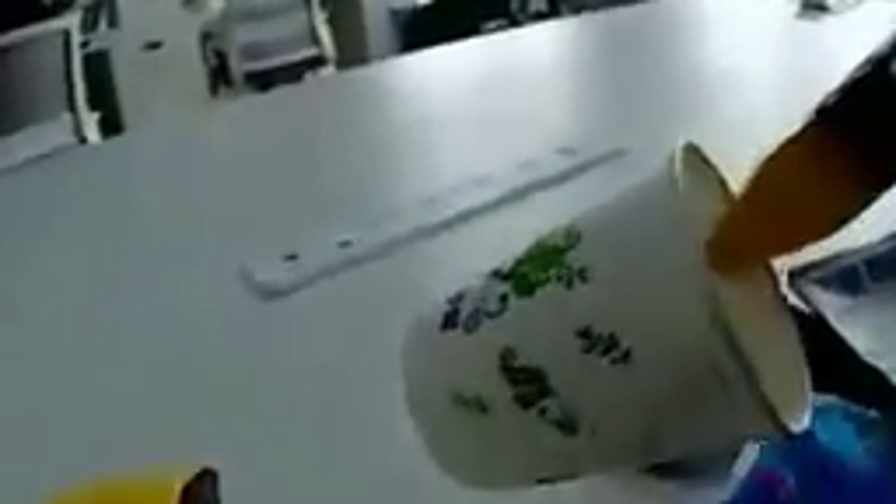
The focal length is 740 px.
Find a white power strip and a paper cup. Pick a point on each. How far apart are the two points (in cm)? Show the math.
White power strip: at (484, 190), depth ≈ 51.0 cm
Paper cup: at (600, 348), depth ≈ 15.0 cm
Difference across the image ≈ 5.9 cm
Depth difference = 51.0 − 15.0 = 36.0 cm
Total distance = √(difference across the image² + depth difference²) = √(5.9² + 36.0²) = 36.5 cm
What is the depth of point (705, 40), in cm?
97.2
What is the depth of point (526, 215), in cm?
46.1
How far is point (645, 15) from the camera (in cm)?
123.9
